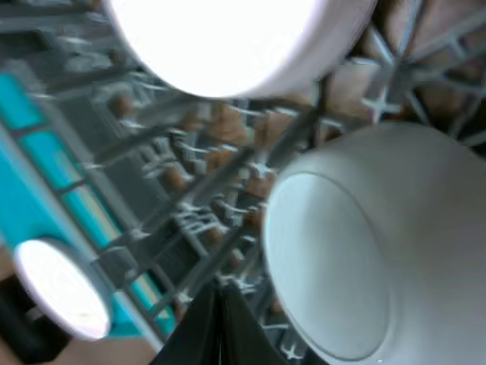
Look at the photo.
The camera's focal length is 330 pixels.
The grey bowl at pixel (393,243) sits 2.7 inches from the gripper's fingertips.
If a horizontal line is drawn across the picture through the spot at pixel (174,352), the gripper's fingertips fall above it.
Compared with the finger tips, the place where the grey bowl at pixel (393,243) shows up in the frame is higher.
